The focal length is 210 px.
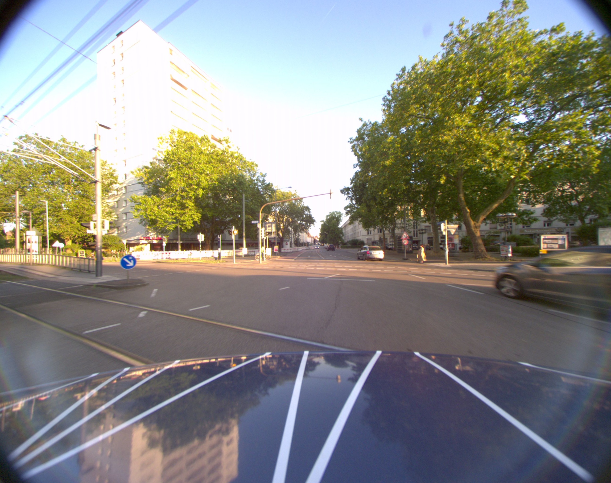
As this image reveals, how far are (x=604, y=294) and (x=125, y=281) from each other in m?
16.1

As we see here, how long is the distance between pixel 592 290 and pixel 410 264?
15769mm

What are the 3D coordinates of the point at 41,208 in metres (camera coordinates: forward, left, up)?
(36.12, 44.62, 5.96)

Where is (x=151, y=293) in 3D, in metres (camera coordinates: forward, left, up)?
(7.88, 5.69, -1.83)

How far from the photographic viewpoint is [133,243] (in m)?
43.4

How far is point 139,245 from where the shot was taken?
37510 mm

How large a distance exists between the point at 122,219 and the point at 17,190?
14.0 m

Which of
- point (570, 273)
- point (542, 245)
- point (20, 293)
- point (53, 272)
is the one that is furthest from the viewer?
point (542, 245)

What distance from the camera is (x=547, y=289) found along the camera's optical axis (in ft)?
15.7

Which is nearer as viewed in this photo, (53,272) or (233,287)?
(233,287)

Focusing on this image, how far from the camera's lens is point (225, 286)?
8.85 meters

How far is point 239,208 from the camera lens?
104 ft

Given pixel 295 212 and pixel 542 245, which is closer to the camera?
pixel 542 245

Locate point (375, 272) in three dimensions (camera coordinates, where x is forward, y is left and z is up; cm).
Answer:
(1284, -412, -169)

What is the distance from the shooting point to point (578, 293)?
4.19 m

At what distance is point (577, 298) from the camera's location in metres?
4.28

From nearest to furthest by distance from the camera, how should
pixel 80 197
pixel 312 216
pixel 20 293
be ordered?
pixel 20 293 → pixel 80 197 → pixel 312 216

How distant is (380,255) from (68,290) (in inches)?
758

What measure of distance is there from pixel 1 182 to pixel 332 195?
2158 inches

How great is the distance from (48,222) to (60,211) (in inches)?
90.9

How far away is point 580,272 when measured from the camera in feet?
14.2

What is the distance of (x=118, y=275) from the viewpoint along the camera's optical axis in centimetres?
1333
